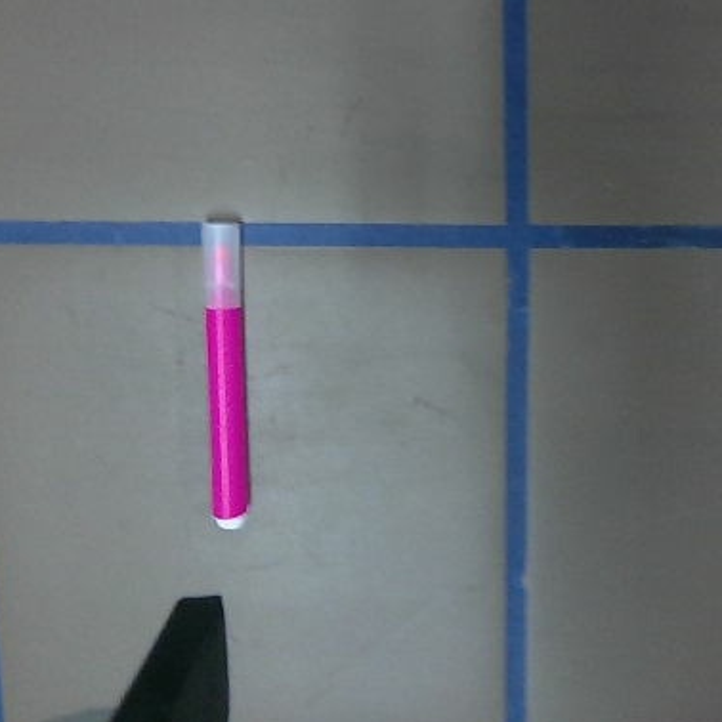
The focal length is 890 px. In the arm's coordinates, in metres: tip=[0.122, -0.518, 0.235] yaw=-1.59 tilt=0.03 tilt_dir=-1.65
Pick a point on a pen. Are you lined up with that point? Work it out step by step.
Pen: pixel (218, 233)
Spot straight below the gripper: (440, 363)
Offset right in the image: about -0.093 m
Offset up in the image: about 0.059 m
Image right, in the arm's axes = (cos(yaw), sin(yaw)) = (cos(-1.59), sin(-1.59)) = (-0.019, -1.000)
Image up, in the arm's axes = (-sin(yaw), cos(yaw)) = (1.000, -0.019)
Move = offset right * image right + offset up * image up = -0.093 * (-0.019, -1.000) + 0.059 * (1.000, -0.019) = (0.061, 0.092) m
Goal = tip + move = (0.122, -0.518) + (0.061, 0.092) = (0.183, -0.426) m
Distance to move = sqrt(0.061^2 + 0.092^2) = 0.110 m
Lined up (within 0.02 m)? 0.110 >= 0.02, so no
